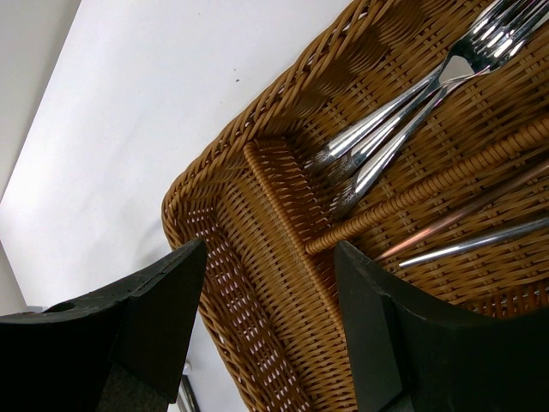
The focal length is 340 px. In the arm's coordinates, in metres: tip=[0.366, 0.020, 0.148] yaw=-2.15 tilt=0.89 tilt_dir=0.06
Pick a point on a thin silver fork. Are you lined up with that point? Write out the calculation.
Thin silver fork: at (338, 146)
Spot straight below the gripper: (346, 215)
Offset right in the image ≈ -0.030 m
Offset up in the image ≈ 0.042 m
Image right, in the arm's axes = (cos(yaw), sin(yaw)) = (cos(-2.15), sin(-2.15)) = (-0.547, -0.837)
Image up, in the arm's axes = (-sin(yaw), cos(yaw)) = (0.837, -0.547)
Move = offset right × image right + offset up × image up = -0.030 × (-0.547, -0.837) + 0.042 × (0.837, -0.547) = (0.052, 0.002) m
Goal = tip + move = (0.366, 0.020) + (0.052, 0.002) = (0.418, 0.022) m
Distance to move = √(0.052² + 0.002²) = 0.052 m
Lined up (within 0.02 m)? 0.052 ≥ 0.02, so no
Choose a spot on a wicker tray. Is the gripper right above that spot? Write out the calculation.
Wicker tray: at (246, 197)
Spot straight below the gripper: (346, 215)
Offset right in the image ≈ -0.121 m
Offset up in the image ≈ -0.007 m (measured in the arm's xy plane; from this camera angle, the point appears above the landing spot)
Image right, in the arm's axes = (cos(yaw), sin(yaw)) = (cos(-2.15), sin(-2.15)) = (-0.547, -0.837)
Image up, in the arm's axes = (-sin(yaw), cos(yaw)) = (0.837, -0.547)
Move = offset right × image right + offset up × image up = -0.121 × (-0.547, -0.837) + (-0.007) × (0.837, -0.547) = (0.060, 0.105) m
Goal = tip + move = (0.366, 0.020) + (0.060, 0.105) = (0.426, 0.125) m
Distance to move = √(0.060² + 0.105²) = 0.121 m
Lined up (within 0.02 m)? 0.121 ≥ 0.02, so no
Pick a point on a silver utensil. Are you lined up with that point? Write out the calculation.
Silver utensil: at (517, 231)
Spot straight below the gripper: (346, 215)
Offset right in the image ≈ 0.088 m
Offset up in the image ≈ -0.006 m
Image right, in the arm's axes = (cos(yaw), sin(yaw)) = (cos(-2.15), sin(-2.15)) = (-0.547, -0.837)
Image up, in the arm's axes = (-sin(yaw), cos(yaw)) = (0.837, -0.547)
Move = offset right × image right + offset up × image up = 0.088 × (-0.547, -0.837) + (-0.006) × (0.837, -0.547) = (-0.053, -0.070) m
Goal = tip + move = (0.366, 0.020) + (-0.053, -0.070) = (0.313, -0.050) m
Distance to move = √((-0.053)² + (-0.070)²) = 0.088 m
Lined up (within 0.02 m)? 0.088 ≥ 0.02, so no
